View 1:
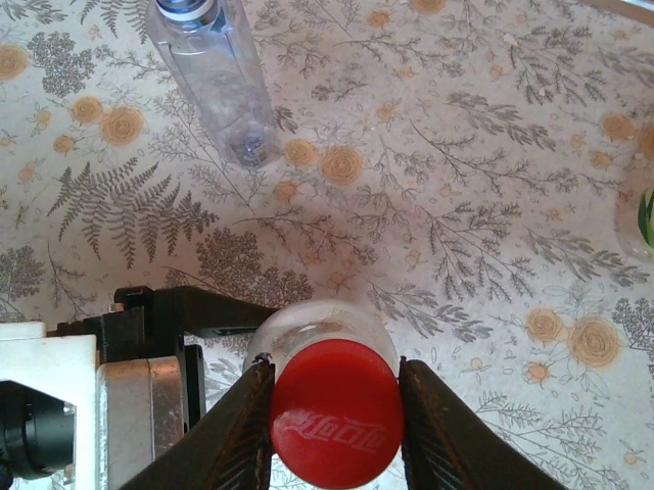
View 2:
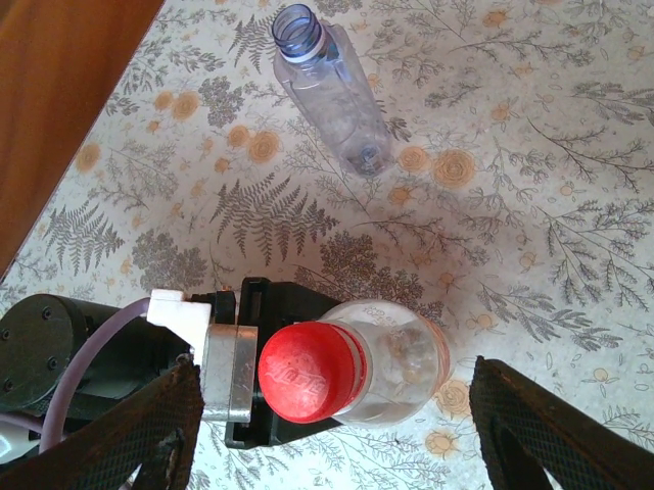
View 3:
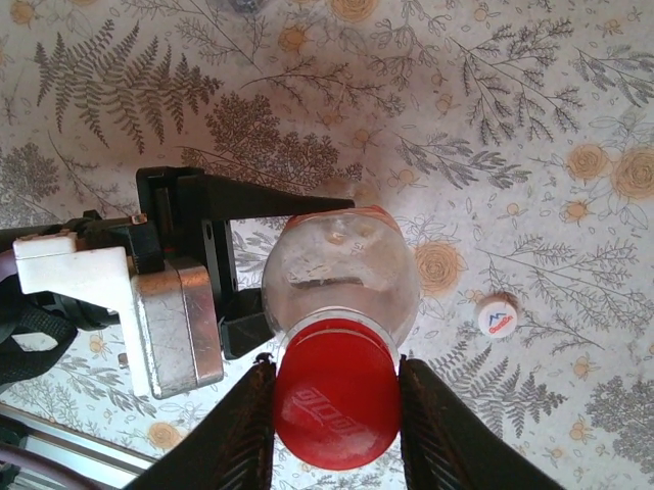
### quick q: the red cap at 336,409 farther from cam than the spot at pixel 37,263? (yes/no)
No.

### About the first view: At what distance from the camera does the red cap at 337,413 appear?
Around 0.08 m.

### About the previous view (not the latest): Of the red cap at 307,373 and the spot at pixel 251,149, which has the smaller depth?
The red cap at 307,373.

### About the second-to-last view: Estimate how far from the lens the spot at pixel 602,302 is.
Around 0.31 m.

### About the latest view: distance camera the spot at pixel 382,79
Around 0.31 m.

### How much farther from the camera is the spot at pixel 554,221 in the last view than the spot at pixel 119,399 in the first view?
0.19 m.

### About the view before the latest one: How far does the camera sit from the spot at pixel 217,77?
Around 0.51 m.

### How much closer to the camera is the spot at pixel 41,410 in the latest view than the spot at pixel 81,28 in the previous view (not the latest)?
0.20 m.

